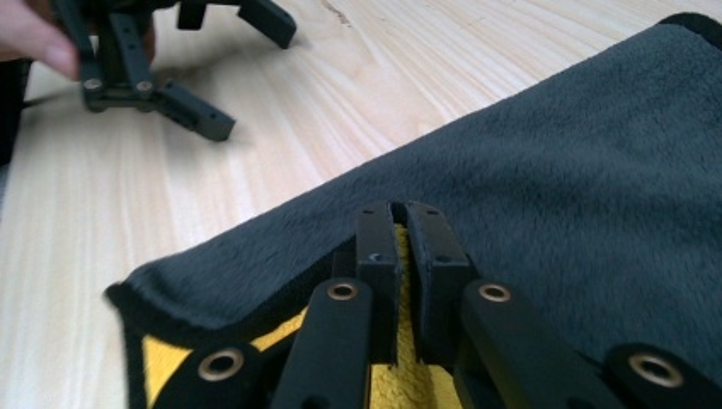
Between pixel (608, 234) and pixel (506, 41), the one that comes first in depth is pixel (608, 234).
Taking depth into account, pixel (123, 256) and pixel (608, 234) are 0.222 meters apart.
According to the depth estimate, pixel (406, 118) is 0.206 meters from the camera.
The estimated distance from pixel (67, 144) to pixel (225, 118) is 0.143 meters.
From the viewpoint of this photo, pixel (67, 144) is 0.261 meters away.
